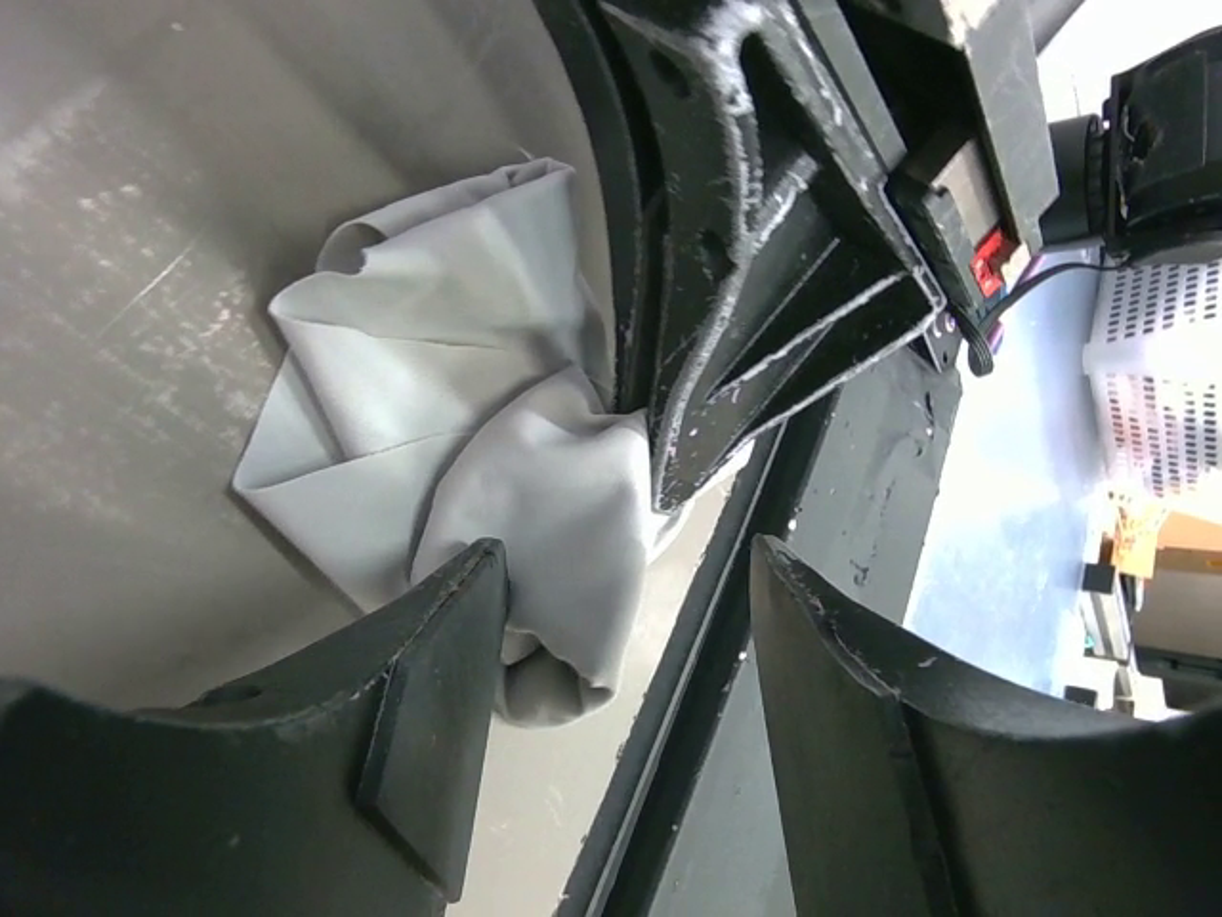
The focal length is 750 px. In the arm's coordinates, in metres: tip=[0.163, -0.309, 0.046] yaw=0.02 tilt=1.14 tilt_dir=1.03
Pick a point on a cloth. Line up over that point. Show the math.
Cloth: pixel (434, 419)
Going straight down, the gripper lands at: (624, 555)
Error right in the image: about -0.023 m
Error up in the image: about 0.028 m
Image right, in the arm's axes = (cos(yaw), sin(yaw)) = (cos(0.02), sin(0.02)) = (1.000, 0.020)
Image up, in the arm's axes = (-sin(yaw), cos(yaw)) = (-0.020, 1.000)
Move = error right * image right + error up * image up = -0.023 * (1.000, 0.020) + 0.028 * (-0.020, 1.000) = (-0.024, 0.028) m
Goal = tip + move = (0.163, -0.309) + (-0.024, 0.028) = (0.139, -0.281) m
Length of the move = sqrt((-0.024)^2 + 0.028^2) = 0.037 m
Lined up already (within 0.02 m)? 0.037 >= 0.02, so no
